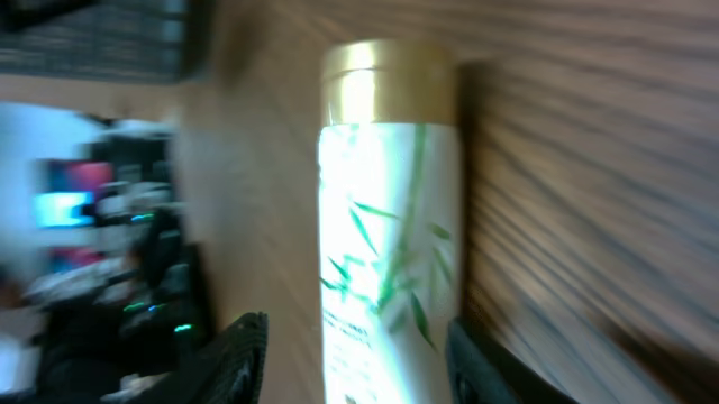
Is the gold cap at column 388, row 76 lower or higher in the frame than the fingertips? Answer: higher
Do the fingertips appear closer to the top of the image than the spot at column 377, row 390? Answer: yes
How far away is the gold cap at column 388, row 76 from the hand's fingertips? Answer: 7.5cm
